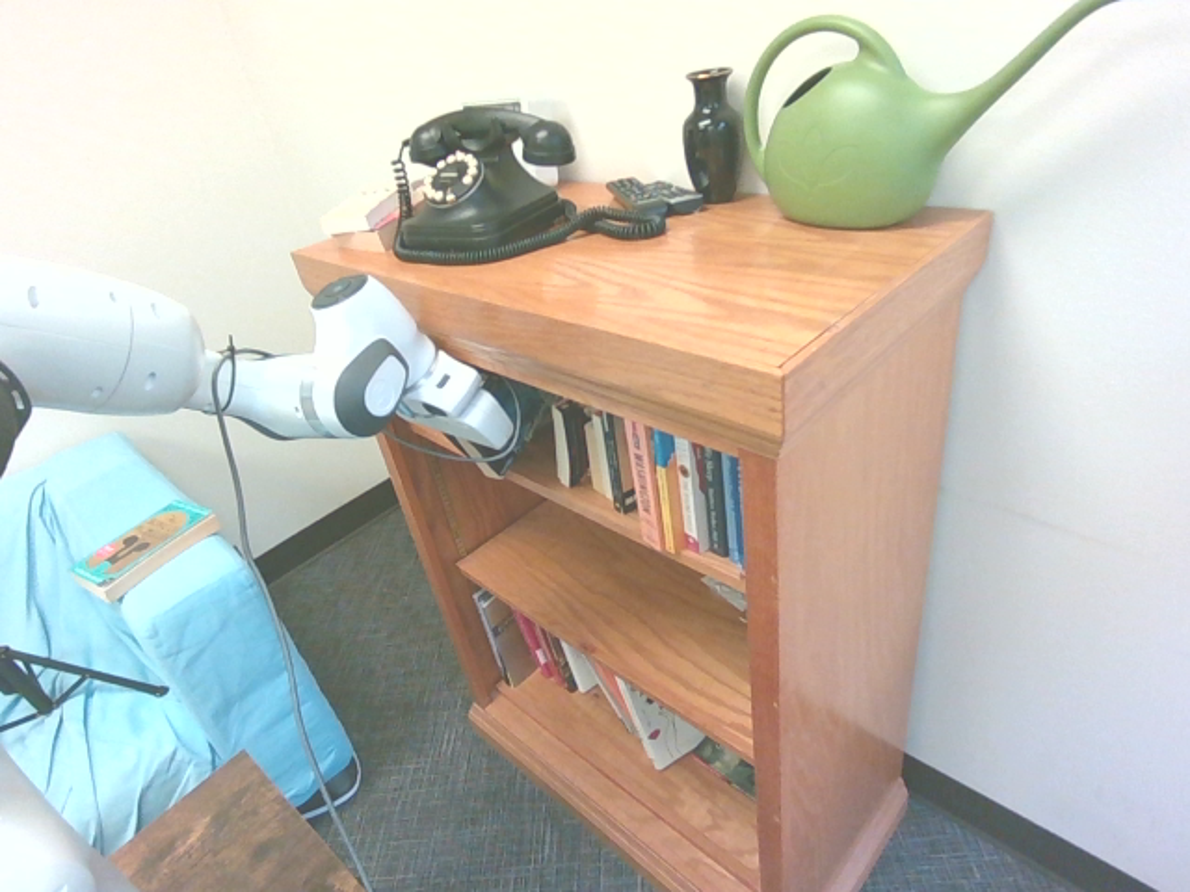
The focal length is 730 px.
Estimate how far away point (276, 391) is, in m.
0.782
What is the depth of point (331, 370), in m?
0.751
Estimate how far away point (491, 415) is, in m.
0.877
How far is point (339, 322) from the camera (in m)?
0.763
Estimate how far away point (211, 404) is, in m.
0.737
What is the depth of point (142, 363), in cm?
55.5
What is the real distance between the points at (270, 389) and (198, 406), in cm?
7.8
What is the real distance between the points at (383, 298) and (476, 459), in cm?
30.1
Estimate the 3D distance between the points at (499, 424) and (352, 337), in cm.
20.3
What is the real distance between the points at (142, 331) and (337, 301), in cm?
23.2
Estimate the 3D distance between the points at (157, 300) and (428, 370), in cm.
31.9
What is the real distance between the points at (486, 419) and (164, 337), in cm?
37.0
